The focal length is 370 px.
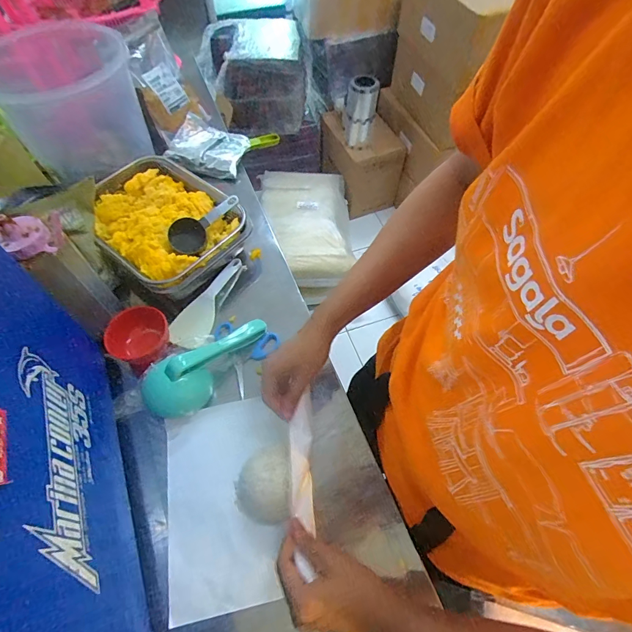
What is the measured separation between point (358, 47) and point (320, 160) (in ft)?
1.626

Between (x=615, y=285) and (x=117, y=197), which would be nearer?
(x=615, y=285)

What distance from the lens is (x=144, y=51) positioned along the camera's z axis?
82.7 centimetres

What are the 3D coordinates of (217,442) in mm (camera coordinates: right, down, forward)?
(-143, 184, 540)

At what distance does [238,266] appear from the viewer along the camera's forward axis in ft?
2.282

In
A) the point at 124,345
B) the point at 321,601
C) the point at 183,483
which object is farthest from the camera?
the point at 124,345

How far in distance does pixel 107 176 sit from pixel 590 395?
2.832ft

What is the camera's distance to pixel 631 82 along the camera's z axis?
0.482 feet

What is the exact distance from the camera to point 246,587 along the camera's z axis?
451 mm

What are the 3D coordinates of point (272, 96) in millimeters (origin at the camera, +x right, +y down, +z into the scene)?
(-197, -1005, 1693)

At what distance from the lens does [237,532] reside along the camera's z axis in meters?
0.490

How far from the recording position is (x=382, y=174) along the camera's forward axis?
1850 mm

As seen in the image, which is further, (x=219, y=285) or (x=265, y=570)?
(x=219, y=285)

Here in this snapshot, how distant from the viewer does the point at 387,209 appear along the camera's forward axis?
6.633 feet

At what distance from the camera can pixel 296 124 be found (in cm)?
181.2

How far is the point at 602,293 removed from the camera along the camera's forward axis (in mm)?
151

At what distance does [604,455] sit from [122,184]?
826 millimetres

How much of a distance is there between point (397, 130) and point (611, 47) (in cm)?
174.0

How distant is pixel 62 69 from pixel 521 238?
1091 mm

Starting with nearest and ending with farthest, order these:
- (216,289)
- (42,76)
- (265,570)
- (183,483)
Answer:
1. (265,570)
2. (183,483)
3. (216,289)
4. (42,76)

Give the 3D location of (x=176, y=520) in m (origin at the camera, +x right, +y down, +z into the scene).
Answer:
(-0.188, 0.275, 0.497)

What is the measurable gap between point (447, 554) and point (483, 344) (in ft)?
1.012

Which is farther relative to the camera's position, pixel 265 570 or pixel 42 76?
pixel 42 76
